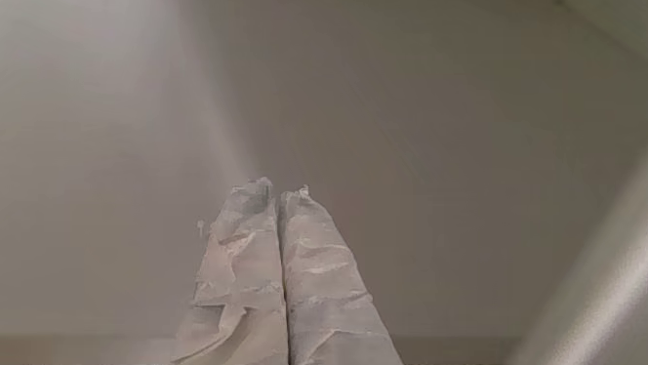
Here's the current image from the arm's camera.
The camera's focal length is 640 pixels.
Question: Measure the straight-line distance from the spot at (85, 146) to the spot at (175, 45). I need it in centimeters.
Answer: 16.4cm

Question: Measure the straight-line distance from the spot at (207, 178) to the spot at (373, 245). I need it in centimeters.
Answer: 9.6cm

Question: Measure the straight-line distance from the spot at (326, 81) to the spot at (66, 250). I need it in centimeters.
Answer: 26.4cm

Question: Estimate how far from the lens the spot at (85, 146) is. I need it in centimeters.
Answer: 34.2cm

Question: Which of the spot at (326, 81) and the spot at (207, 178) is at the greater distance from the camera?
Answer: the spot at (326, 81)

